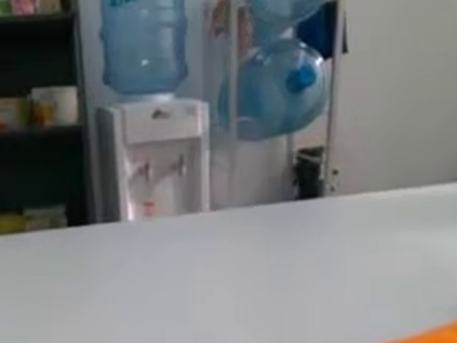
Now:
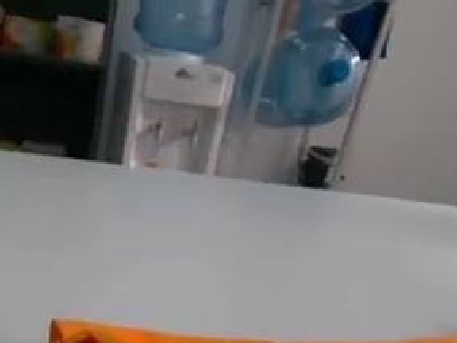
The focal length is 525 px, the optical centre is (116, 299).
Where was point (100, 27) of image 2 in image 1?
[73, 90]
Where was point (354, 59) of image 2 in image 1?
[318, 61]
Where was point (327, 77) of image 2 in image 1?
[296, 84]
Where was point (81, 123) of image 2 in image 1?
[73, 180]
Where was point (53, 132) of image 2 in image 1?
[49, 195]
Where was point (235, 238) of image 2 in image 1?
[237, 270]
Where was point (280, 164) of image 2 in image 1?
[271, 173]
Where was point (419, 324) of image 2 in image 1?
[425, 315]
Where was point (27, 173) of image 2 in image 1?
[34, 252]
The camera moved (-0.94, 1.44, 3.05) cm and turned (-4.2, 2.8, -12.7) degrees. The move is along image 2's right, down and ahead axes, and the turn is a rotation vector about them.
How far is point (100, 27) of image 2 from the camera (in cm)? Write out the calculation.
Same point in image 1: (73, 90)
Lens distortion: small
With the camera's turn undone = (73, 90) rotated by (4.2, -2.8, 12.7) degrees = (99, 36)
Disparity in y = 36 - 27 = 9 px, too small to triangulate
Estimated depth: about 148.0 cm
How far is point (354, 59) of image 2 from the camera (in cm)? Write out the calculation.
Same point in image 1: (318, 61)
Lens distortion: small
With the camera's turn undone = (318, 61) rotated by (4.2, -2.8, 12.7) degrees = (347, 68)
Disparity in y = 68 - 59 = 9 px, too small to triangulate
Estimated depth: about 150.0 cm
